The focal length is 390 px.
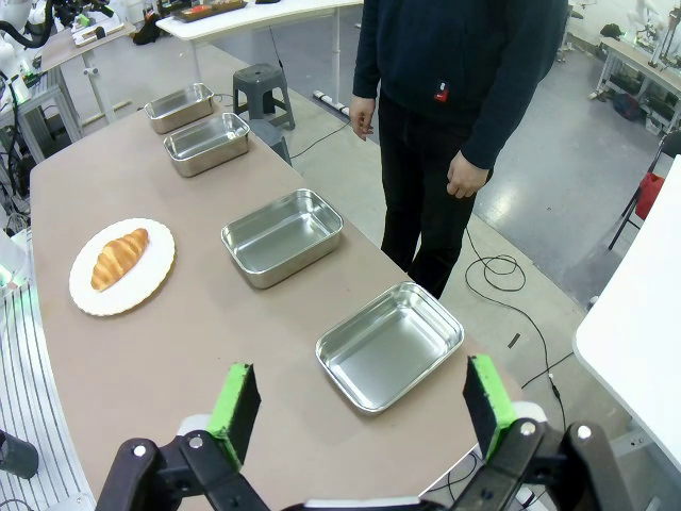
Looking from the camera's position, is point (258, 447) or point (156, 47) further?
point (156, 47)

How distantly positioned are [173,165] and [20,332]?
22.54 inches

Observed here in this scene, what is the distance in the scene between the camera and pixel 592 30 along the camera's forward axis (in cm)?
356.9

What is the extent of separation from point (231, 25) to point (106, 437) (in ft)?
5.782

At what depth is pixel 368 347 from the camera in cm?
55.1

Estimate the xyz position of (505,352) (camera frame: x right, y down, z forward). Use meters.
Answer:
(0.682, 0.372, 1.466)

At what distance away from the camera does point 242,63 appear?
3.189 metres

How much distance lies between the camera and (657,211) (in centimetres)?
77.9

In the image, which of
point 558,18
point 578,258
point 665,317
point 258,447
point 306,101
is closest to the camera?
point 258,447

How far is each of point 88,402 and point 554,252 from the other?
202.9cm

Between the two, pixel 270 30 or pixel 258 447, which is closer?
pixel 258 447

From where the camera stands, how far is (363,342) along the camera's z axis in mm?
554

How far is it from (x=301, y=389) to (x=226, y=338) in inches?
5.57

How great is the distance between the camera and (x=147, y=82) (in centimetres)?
300.2

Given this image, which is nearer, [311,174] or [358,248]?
[358,248]

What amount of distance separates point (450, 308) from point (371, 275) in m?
1.077

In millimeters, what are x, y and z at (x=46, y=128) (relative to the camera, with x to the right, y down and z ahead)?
(-2025, -925, 1967)

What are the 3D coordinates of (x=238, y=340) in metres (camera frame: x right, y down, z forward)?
(-0.153, 0.115, 0.553)

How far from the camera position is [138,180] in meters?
0.789

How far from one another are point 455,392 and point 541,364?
116.3 centimetres

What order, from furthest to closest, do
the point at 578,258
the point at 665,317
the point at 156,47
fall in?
1. the point at 156,47
2. the point at 578,258
3. the point at 665,317

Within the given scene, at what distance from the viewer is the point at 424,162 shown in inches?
38.23

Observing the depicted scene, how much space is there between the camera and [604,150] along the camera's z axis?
2.449 meters
